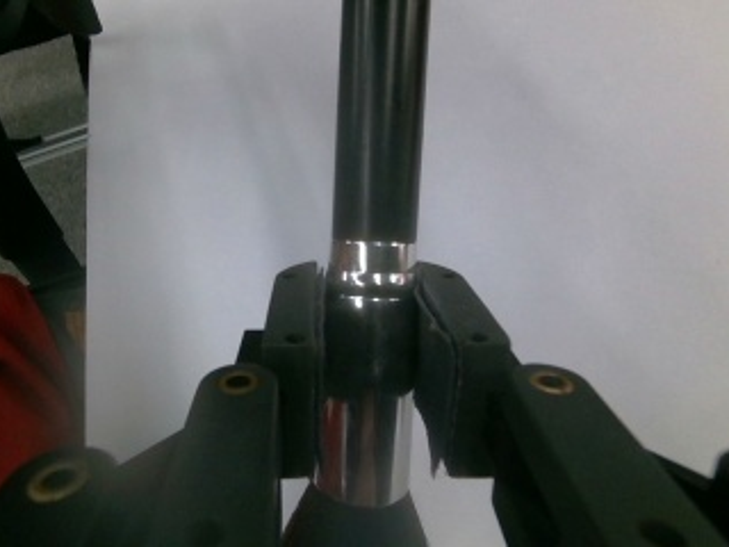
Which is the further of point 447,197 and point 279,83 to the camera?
point 279,83

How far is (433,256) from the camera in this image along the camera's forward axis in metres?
0.225

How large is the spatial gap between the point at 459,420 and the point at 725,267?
7.63 inches

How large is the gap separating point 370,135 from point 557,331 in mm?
155

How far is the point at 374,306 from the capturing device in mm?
80

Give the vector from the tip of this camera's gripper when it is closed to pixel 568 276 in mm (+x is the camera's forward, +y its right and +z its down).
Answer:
(103, 86, -5)

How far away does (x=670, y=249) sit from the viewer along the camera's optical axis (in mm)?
219

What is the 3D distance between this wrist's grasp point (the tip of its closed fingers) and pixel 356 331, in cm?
3.2

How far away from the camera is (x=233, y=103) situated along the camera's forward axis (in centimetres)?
28.4

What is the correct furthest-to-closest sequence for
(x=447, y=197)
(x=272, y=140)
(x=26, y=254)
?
(x=26, y=254) > (x=272, y=140) > (x=447, y=197)

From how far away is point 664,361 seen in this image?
0.644ft

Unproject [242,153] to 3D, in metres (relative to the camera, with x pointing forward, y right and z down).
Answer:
(0.264, -0.067, -0.065)

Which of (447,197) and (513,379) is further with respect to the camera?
(447,197)

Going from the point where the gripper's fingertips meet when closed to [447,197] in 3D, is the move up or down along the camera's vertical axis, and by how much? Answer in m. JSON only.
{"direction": "up", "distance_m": 0.043}

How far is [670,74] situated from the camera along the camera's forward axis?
0.267 m

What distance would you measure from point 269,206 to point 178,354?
0.085 m

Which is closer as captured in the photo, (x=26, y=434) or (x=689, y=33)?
(x=26, y=434)

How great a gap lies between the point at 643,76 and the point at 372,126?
251 millimetres

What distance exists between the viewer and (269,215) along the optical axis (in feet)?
0.797

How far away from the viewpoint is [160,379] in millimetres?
206

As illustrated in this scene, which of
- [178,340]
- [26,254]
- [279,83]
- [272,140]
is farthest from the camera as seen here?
[26,254]

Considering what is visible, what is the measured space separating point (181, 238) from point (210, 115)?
85mm

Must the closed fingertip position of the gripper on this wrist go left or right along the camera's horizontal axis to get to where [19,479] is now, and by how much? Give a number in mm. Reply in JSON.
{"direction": "left", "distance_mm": 38}

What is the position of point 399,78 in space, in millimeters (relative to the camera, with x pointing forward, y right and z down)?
(76, 5, -30)

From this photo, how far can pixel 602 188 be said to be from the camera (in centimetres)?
23.6

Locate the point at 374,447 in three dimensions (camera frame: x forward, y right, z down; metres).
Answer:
(0.087, 0.002, 0.031)

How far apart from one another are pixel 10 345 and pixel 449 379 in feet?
0.942
